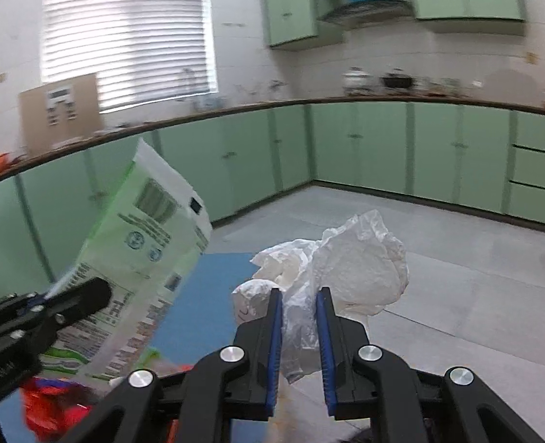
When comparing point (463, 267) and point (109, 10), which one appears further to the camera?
point (109, 10)

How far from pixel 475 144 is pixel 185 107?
216.7 centimetres

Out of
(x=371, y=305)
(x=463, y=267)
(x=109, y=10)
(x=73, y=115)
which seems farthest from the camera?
(x=109, y=10)

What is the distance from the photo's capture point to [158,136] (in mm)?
1649

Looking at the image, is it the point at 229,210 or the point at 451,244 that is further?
the point at 229,210

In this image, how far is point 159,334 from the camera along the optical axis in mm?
401

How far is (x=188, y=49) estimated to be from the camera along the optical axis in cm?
212.9

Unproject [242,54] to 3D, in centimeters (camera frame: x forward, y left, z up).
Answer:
(248.5, 31.3, 156.0)

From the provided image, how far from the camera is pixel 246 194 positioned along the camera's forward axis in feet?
7.188

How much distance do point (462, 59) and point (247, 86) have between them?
6.321 ft

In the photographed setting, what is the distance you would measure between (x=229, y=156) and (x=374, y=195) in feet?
3.830

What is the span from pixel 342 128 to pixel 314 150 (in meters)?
0.370

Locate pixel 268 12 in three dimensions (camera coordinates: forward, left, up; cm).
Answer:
(245.2, 8.8, 207.7)

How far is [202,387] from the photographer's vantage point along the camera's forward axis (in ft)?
0.226

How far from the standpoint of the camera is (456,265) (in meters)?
1.258

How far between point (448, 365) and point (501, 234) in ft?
3.677

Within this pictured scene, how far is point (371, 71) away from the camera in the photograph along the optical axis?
2.406 metres

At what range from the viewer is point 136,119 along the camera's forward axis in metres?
1.999

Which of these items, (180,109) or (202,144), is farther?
(180,109)

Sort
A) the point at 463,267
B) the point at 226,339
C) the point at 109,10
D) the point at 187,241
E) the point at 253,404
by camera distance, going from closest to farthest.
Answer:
1. the point at 253,404
2. the point at 187,241
3. the point at 226,339
4. the point at 463,267
5. the point at 109,10

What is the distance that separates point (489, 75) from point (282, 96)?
1.989 meters

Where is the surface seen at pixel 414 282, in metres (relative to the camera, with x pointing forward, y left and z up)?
(1.209, -0.628, -0.275)

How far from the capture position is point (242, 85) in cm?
255.9
